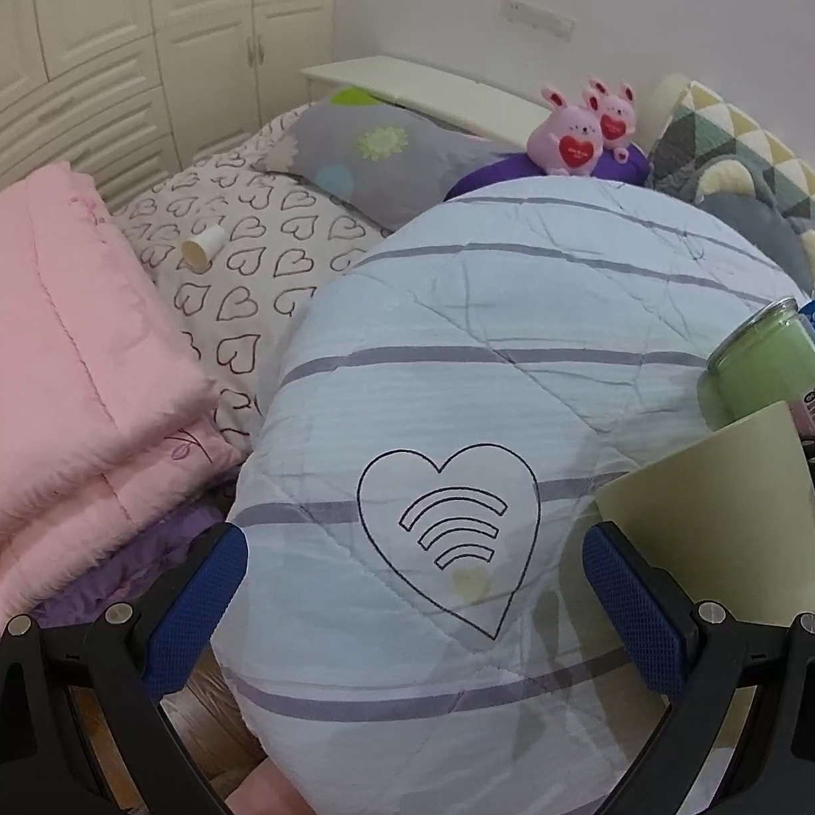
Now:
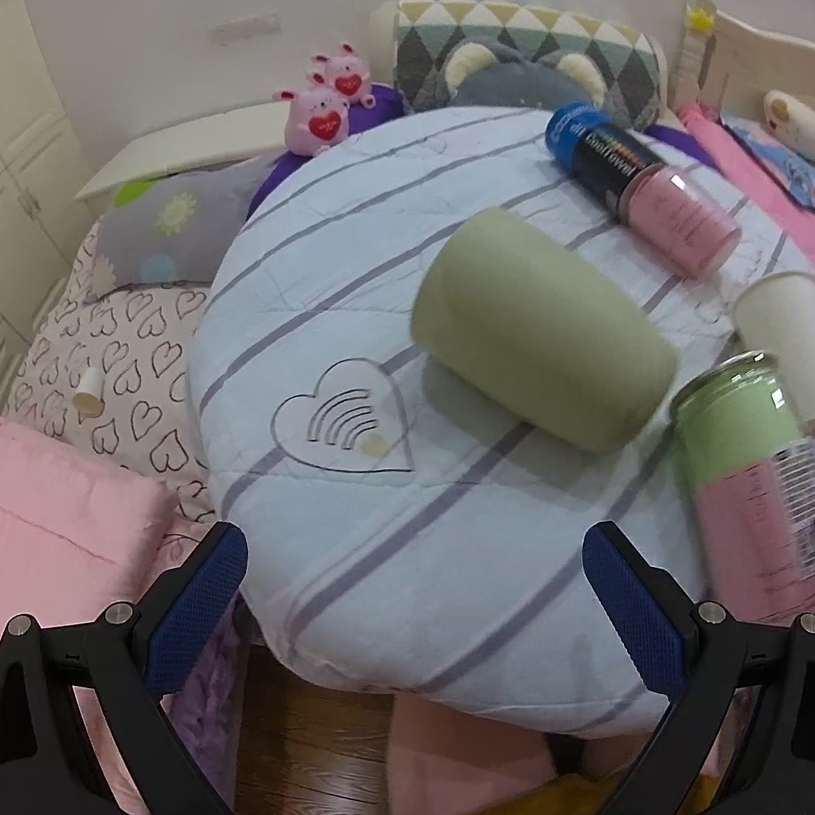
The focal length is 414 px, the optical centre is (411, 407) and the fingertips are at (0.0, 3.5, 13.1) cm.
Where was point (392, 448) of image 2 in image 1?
[489, 600]
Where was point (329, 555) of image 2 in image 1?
[334, 673]
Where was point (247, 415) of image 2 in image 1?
[341, 433]
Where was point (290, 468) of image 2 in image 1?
[354, 539]
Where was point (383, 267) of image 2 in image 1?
[593, 354]
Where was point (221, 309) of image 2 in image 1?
[384, 273]
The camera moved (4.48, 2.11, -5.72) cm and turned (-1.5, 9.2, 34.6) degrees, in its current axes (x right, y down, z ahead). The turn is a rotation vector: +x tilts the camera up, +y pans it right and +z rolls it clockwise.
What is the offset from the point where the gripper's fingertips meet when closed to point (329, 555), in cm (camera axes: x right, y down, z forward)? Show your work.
In image 1: (334, 673)
Lens distortion: too large to triangulate
Depth by eye ~ 16.7 cm
Right of the camera ~ -3.5 cm
Down from the camera ~ 6.4 cm
From the fingertips = (right, down, depth) - fingertips = (-3.5, 6.4, 16.7) - (0.0, 3.5, 13.1) = (-3.5, 2.9, 3.6) cm
Would the fingertips close on that exact spot? no
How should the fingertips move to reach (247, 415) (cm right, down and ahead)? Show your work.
In image 1: (341, 433)
Lens distortion: small
Corrected for the turn = (341, 433) rotated by (1.5, -9.2, -34.6) degrees = (300, 480)
Parallax in y = 480 - 415 = 65 px
Pixels from centre = 480 - 407 = 73 px
Depth = (focal length * move down - pixels from centre * move ahead) / parallax = (414 * 2.11 - 73 * (-5.72)) / 65 = (873.54 - (-417.56)) / 65 = 1291.1 / 65 = 19.9 cm
Right of the camera ~ -8.3 cm
Down from the camera ~ 0.4 cm
From the fingertips = (right, down, depth) - fingertips = (-8.3, 0.4, 19.9) - (0.0, 3.5, 13.1) = (-8.3, -3.1, 6.8) cm
Would the fingertips close on that exact spot? no
